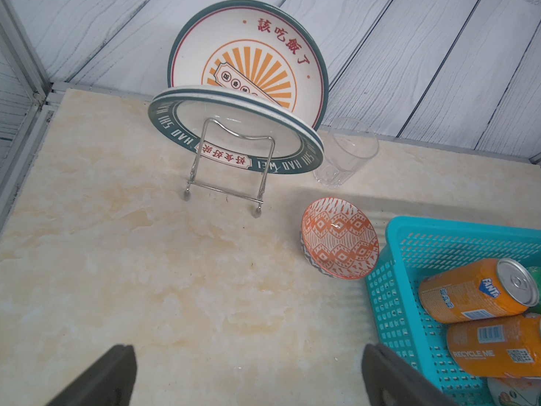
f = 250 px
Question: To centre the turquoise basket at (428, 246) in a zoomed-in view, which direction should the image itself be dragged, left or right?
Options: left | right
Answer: left

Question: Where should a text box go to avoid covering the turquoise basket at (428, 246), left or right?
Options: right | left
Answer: left

